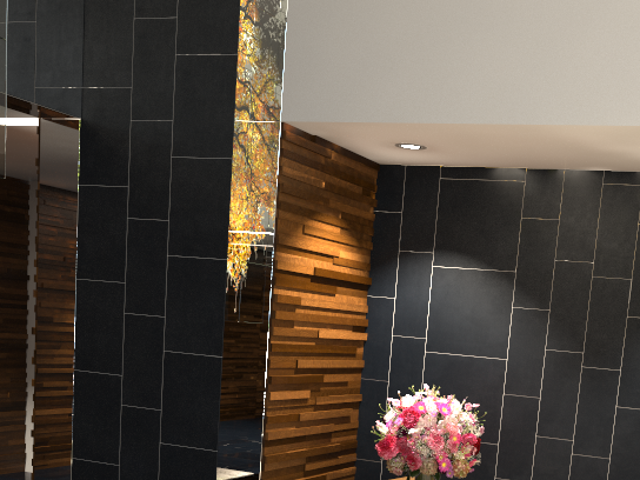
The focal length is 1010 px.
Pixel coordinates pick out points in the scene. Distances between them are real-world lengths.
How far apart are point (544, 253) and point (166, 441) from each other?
2653 millimetres

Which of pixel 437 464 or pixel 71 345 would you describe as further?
pixel 71 345

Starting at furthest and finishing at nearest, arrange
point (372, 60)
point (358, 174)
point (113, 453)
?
1. point (358, 174)
2. point (113, 453)
3. point (372, 60)

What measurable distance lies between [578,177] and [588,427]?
1.56 metres

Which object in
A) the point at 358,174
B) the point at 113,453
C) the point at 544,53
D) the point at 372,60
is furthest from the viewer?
the point at 358,174

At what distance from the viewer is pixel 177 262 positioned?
20.6 feet

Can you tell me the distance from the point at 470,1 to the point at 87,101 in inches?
95.2

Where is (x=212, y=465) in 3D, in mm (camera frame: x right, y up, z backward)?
(-658, -1319, -6042)

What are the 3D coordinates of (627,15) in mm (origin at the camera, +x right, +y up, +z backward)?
(1488, 1053, -5222)

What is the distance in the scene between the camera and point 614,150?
579cm

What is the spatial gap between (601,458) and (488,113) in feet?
7.54

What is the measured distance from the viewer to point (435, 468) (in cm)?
596

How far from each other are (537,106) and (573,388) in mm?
1934

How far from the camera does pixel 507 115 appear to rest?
544 centimetres

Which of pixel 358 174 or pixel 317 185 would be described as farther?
pixel 358 174

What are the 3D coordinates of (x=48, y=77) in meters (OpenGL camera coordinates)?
(-1.53, 0.87, -6.42)

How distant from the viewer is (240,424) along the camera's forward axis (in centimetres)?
598

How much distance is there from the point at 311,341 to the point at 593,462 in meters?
1.96

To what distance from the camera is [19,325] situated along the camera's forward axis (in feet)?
33.8

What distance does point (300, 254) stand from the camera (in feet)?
20.5

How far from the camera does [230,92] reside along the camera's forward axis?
20.4 ft

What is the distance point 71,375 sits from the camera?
656 cm
